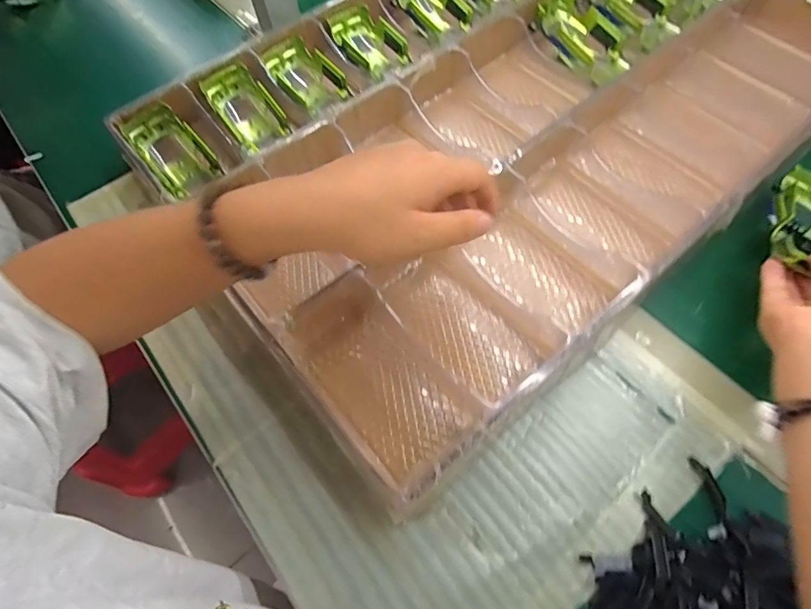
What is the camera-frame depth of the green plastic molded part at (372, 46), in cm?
50.0
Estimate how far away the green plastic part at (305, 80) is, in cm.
48.2
